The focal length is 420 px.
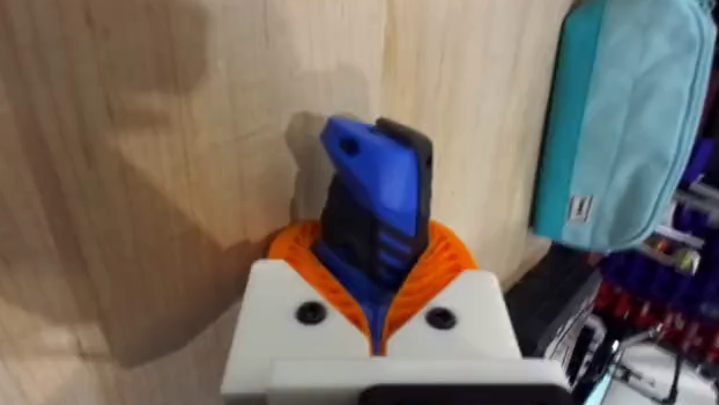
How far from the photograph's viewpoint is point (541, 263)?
0.478 meters

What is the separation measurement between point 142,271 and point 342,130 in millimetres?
85

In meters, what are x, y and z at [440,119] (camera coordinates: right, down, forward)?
(0.047, -0.047, 0.241)

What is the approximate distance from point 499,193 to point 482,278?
19.6 centimetres

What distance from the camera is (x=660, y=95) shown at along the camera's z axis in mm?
307

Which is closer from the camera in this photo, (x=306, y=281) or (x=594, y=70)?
(x=306, y=281)

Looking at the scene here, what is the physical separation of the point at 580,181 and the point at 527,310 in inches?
5.16

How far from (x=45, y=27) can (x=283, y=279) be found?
98mm

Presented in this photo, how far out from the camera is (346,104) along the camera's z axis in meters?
0.184

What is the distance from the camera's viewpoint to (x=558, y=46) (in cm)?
32.6

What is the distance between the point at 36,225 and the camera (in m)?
0.116

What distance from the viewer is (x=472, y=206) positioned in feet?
1.008

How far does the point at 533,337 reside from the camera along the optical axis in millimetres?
371

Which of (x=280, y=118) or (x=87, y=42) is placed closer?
(x=87, y=42)

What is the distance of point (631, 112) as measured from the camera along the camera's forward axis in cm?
31.9

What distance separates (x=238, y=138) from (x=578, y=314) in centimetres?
41.2

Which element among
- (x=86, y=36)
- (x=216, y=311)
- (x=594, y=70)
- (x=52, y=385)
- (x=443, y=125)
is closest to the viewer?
(x=86, y=36)

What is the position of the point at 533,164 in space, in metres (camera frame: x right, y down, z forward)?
(0.153, -0.033, 0.369)

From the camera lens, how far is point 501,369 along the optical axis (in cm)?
11.0

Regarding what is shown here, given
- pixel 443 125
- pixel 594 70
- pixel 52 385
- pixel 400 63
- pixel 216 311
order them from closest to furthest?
pixel 52 385, pixel 216 311, pixel 400 63, pixel 443 125, pixel 594 70

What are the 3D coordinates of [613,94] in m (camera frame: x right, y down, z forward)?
(0.193, -0.082, 0.317)

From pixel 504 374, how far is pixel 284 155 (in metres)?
0.110

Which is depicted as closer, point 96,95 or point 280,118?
point 96,95
